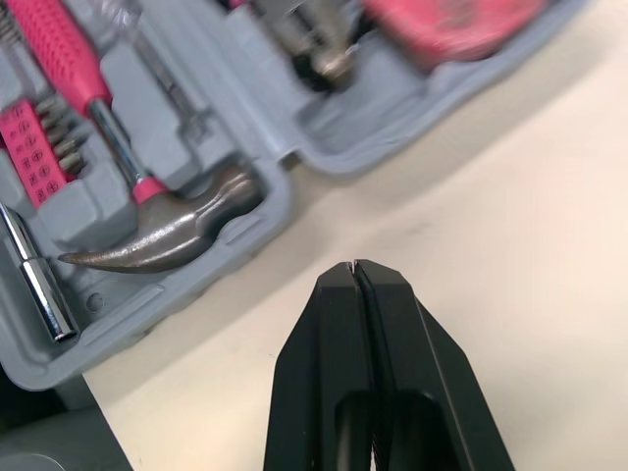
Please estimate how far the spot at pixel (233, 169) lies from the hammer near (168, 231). approx 3.3 centimetres
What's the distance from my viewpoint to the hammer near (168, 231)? Estimated at 14.3 centimetres.
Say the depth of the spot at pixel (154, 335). Somewhere near 15.5 centimetres.
